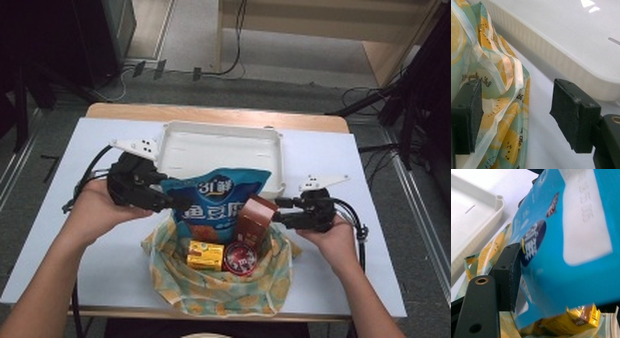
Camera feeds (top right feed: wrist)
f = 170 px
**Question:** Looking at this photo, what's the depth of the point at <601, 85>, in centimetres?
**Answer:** Roughly 14.0 centimetres.

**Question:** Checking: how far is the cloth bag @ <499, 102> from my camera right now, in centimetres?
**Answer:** Roughly 13.0 centimetres.

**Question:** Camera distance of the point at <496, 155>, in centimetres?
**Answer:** Roughly 11.3 centimetres.

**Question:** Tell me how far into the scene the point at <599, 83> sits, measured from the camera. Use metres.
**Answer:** Roughly 0.140 metres.

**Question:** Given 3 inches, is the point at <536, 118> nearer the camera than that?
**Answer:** No.

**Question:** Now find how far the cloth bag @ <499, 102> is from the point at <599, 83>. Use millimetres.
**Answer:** Roughly 79 millimetres.

